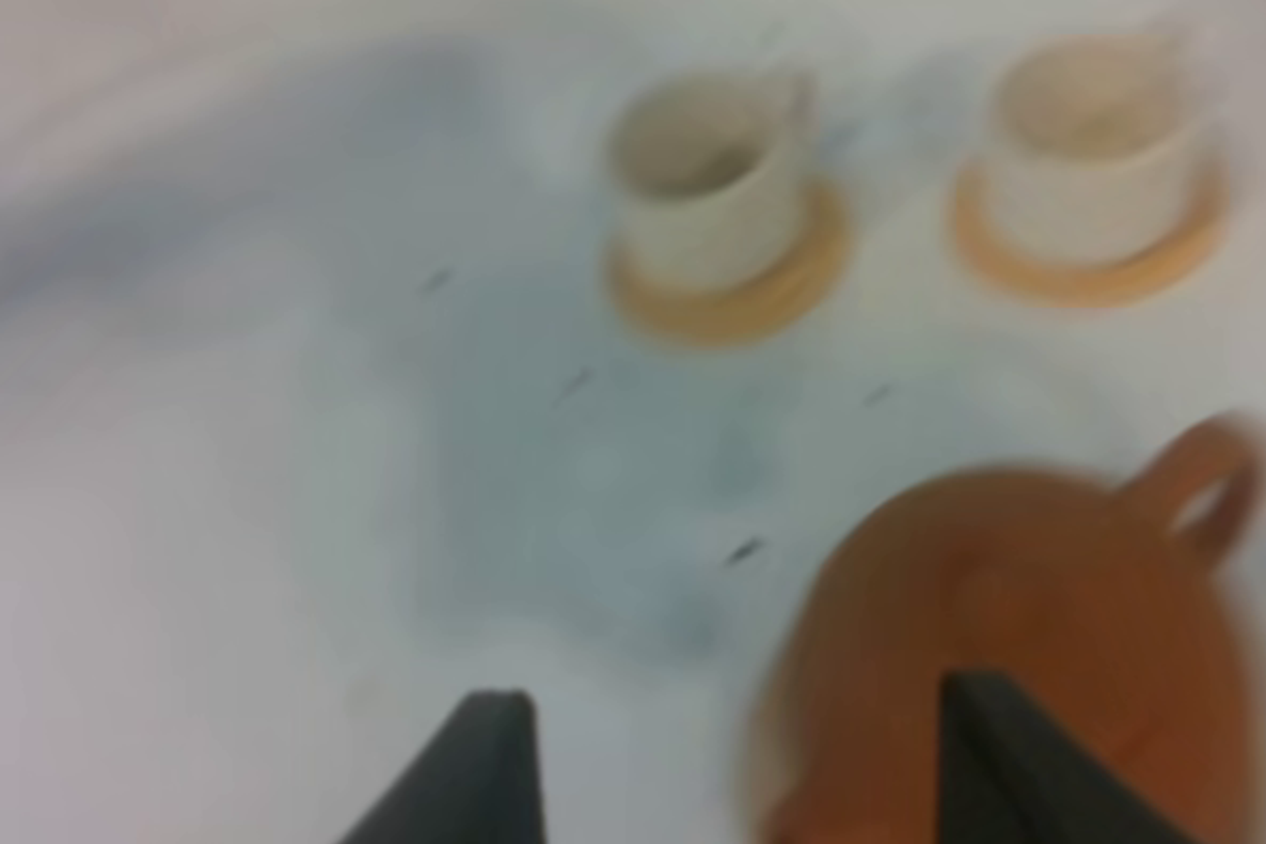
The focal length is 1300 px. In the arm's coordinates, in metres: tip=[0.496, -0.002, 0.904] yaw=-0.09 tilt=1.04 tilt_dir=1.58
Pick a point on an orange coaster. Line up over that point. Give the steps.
Orange coaster: pixel (1087, 285)
Where the gripper would land: below the picture
Gap right in the picture ≈ 0.085 m
Gap up in the picture ≈ 0.183 m
Picture right, in the arm's axes = (cos(yaw), sin(yaw)) = (cos(-0.09), sin(-0.09)) = (0.996, -0.090)
Picture up, in the arm's axes = (-sin(yaw), cos(yaw)) = (0.090, 0.996)
Move = gap right · picture right + gap up · picture up = 0.085 · (0.996, -0.090) + 0.183 · (0.090, 0.996) = (0.101, 0.175) m
Goal = tip + move = (0.496, -0.002) + (0.101, 0.175) = (0.597, 0.173) m
Distance to move = √(0.101² + 0.175²) = 0.202 m
Lined up already (within 0.02 m)? 0.202 ≥ 0.02, so no
